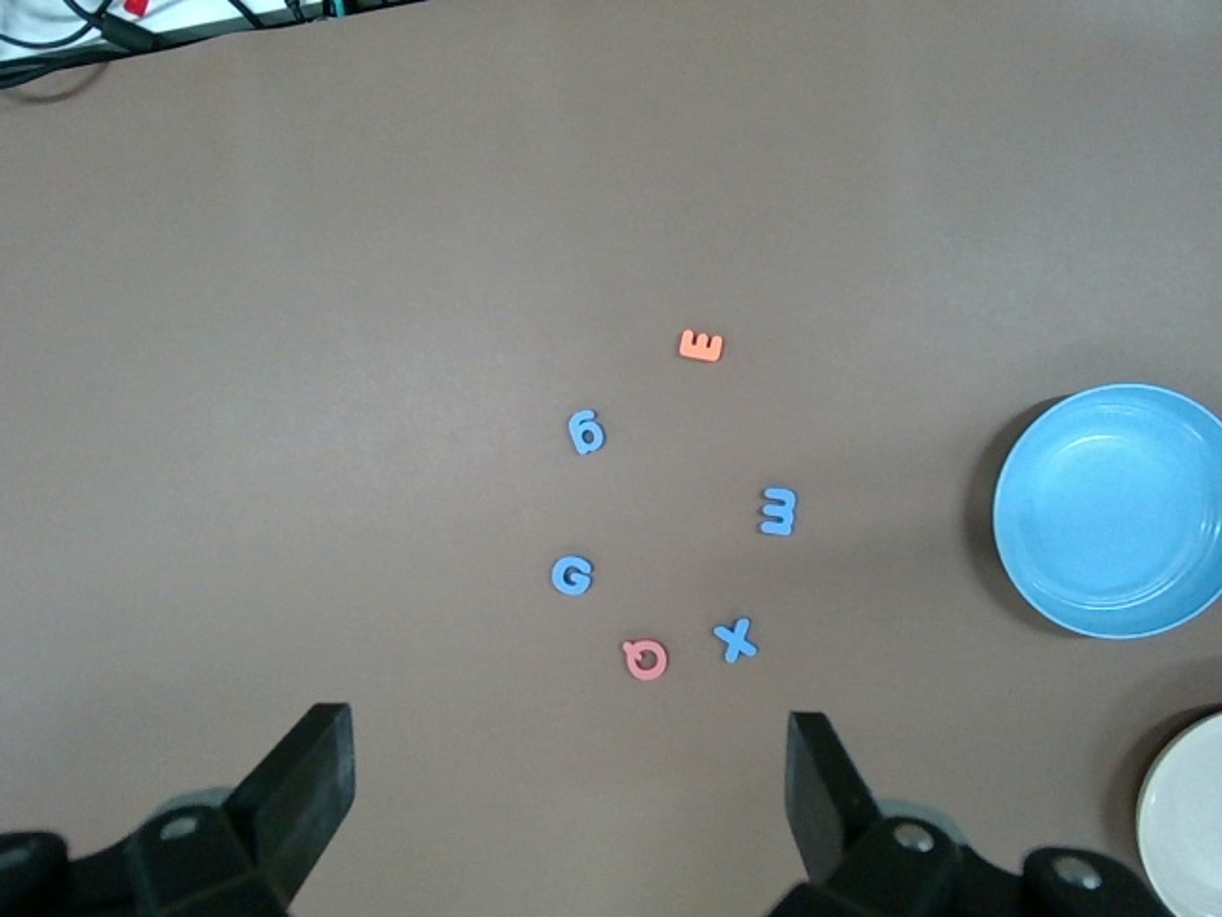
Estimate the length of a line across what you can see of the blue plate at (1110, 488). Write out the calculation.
True span ≈ 19.5 cm
Edge pixels: (1107, 386), (1107, 637)
Apparent span = 637 - 386 = 251 px
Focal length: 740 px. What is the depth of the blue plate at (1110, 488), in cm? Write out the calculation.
Depth = focal length × true span / apparent span = 740 × 19.5 / 251 = 57.5 cm
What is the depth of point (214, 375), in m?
0.610
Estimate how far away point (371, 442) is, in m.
0.608
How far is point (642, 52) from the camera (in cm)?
58.3
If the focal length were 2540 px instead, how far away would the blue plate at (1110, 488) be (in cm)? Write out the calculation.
Depth = focal length × true span / apparent span = 2540 × 19.5 / 251 = 197.3 cm
